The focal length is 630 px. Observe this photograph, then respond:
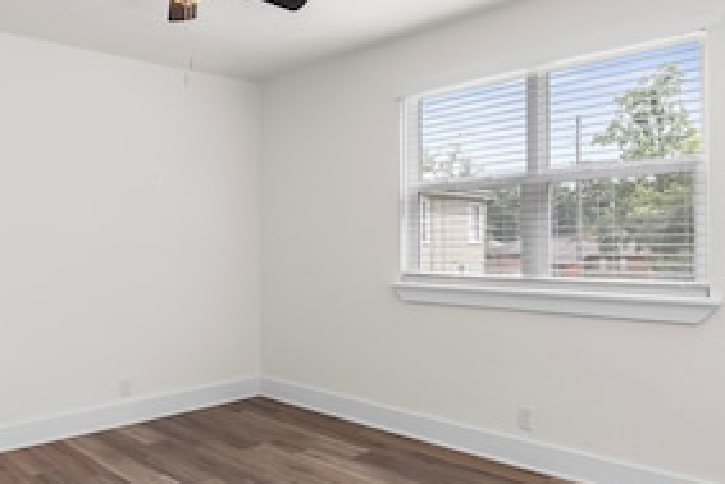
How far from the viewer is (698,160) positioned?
9.77 ft

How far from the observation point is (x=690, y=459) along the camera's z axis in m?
2.95

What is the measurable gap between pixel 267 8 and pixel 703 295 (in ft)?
8.48

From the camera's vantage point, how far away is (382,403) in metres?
4.20

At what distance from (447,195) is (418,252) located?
423 mm

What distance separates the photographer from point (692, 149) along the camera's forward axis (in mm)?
3010

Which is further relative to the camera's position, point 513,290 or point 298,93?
point 298,93

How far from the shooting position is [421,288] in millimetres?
3968

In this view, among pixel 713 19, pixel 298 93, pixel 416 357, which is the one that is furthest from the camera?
pixel 298 93

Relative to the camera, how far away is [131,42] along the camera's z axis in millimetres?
3926

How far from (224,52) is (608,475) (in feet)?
11.2

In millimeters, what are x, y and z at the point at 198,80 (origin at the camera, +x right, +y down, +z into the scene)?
(-1278, -1223, 4689)

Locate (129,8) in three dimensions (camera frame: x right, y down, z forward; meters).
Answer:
(-1.30, -1.27, 3.35)

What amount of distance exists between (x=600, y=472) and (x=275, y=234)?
2.86 meters

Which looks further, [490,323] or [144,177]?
[144,177]

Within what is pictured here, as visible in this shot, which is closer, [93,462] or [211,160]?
[93,462]

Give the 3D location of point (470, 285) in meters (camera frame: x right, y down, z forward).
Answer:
(0.61, 0.26, 3.77)

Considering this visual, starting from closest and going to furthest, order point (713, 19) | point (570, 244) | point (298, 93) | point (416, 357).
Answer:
point (713, 19)
point (570, 244)
point (416, 357)
point (298, 93)

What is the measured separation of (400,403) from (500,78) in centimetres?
211

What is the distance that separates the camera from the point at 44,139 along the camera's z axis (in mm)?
3872

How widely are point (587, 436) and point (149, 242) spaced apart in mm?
3077

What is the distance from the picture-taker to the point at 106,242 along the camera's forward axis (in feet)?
13.7

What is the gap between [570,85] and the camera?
134 inches
